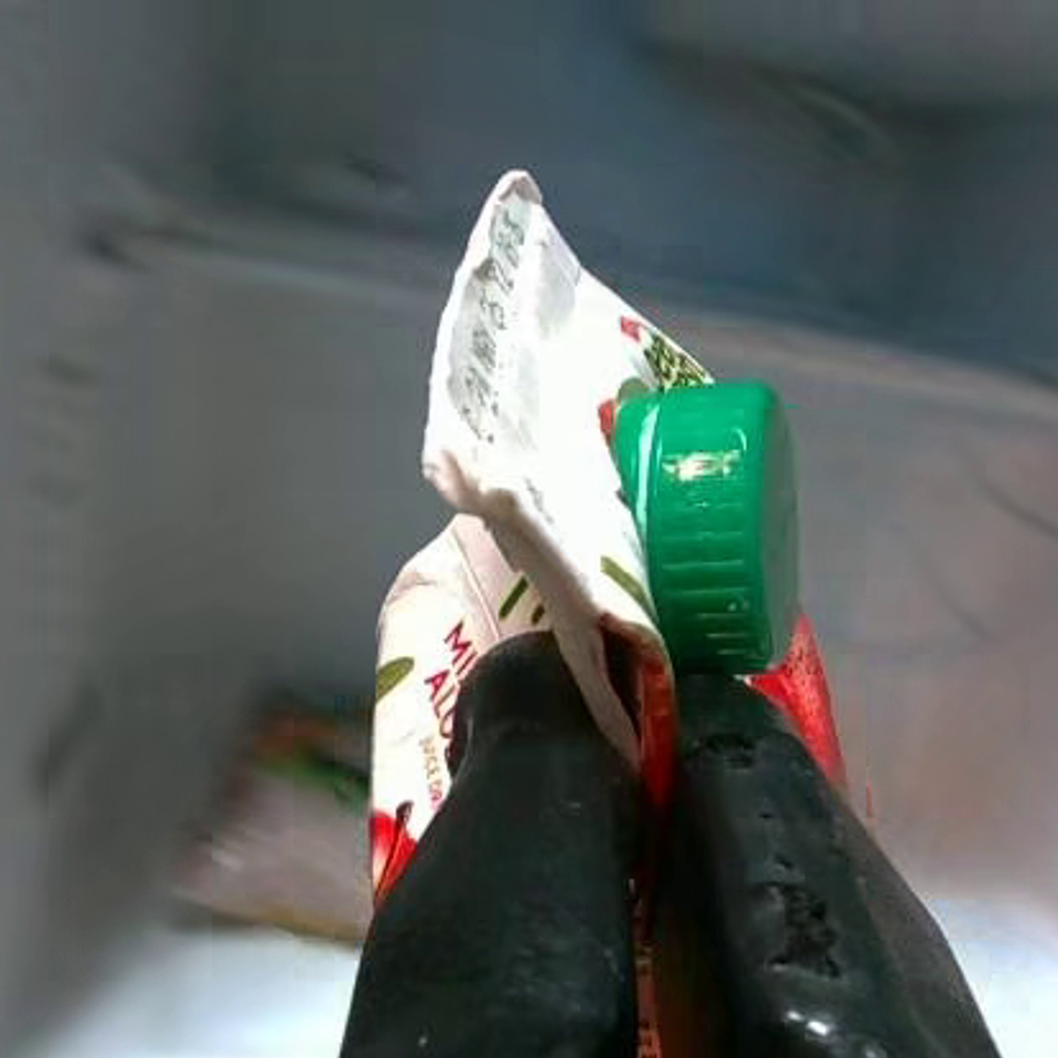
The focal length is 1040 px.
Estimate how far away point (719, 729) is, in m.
0.075
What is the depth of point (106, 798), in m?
0.320
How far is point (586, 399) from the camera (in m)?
0.092
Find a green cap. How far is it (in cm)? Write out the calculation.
Pixel: (701, 453)
Edges: (697, 388), (725, 670)
Size in pixels = √((725 − 697)² + (670 − 388)²) = 283 px
Real size ≈ 2.5 cm
Distance = focal length × real size ÷ size in pixels = 1040 × 2.5 ÷ 283 = 9.2 cm
